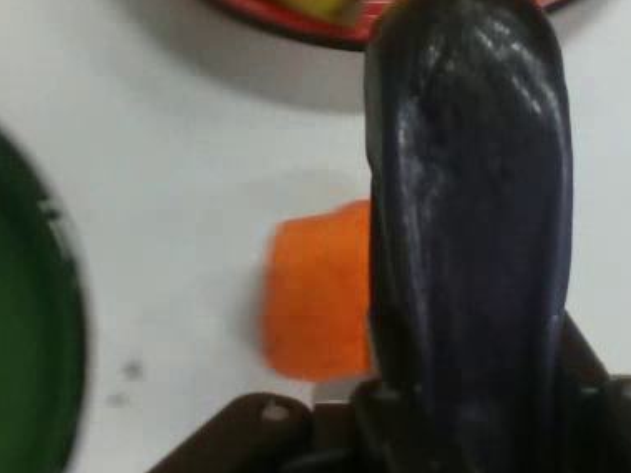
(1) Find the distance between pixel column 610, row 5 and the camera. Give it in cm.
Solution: 37.9
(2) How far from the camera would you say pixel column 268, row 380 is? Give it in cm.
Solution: 36.6
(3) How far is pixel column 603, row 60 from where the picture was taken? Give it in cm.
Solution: 37.7
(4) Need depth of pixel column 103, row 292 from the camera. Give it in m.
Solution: 0.371
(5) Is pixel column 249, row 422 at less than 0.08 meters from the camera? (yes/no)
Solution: no
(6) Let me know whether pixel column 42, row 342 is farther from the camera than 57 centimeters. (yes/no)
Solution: no
